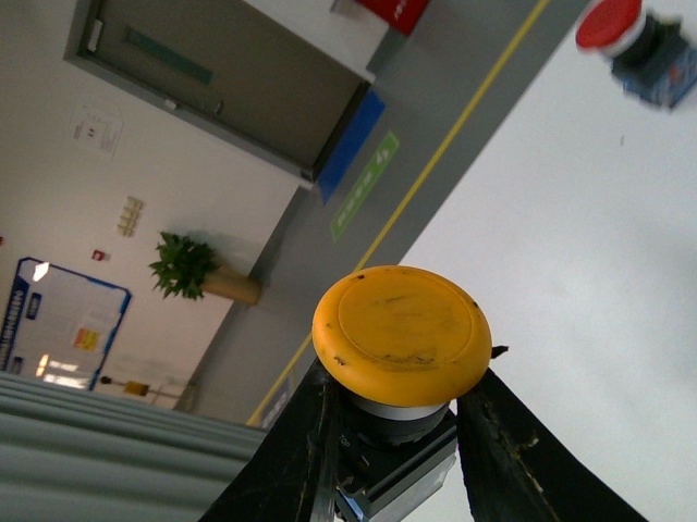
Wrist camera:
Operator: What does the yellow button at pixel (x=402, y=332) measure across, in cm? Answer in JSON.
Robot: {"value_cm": 3.5}
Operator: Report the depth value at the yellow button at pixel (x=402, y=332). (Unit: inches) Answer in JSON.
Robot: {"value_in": 3.3}
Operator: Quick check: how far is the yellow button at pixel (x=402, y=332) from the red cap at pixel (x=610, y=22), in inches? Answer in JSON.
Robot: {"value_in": 10.3}
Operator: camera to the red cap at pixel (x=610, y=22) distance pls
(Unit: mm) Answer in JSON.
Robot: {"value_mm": 245}
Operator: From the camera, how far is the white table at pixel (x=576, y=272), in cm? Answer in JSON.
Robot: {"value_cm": 29.6}
